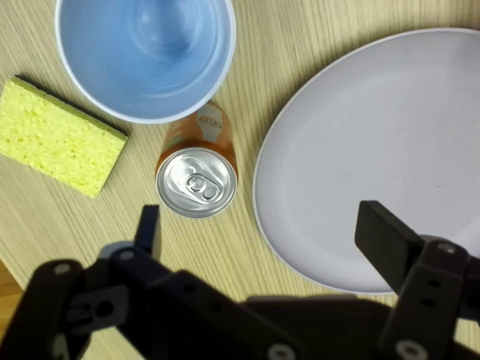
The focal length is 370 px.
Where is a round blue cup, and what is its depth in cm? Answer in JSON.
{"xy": [145, 49], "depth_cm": 29.8}
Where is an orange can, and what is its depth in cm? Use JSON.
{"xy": [197, 168], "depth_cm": 23.3}
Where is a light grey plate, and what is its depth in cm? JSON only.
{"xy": [388, 134], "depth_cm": 32.2}
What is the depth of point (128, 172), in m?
0.359
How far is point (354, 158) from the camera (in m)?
0.334
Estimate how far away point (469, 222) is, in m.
0.353
